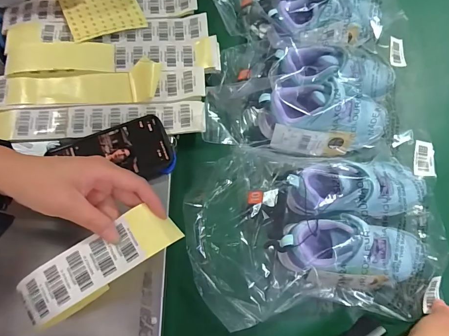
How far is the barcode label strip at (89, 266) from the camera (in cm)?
31.7
